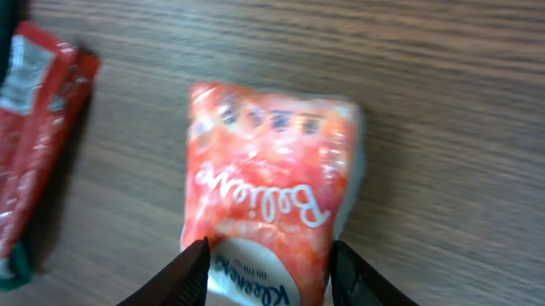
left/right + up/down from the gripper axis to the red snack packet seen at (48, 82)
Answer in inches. left 4.0 inches; up 1.9 inches
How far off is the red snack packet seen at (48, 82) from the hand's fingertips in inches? ~4.9 inches
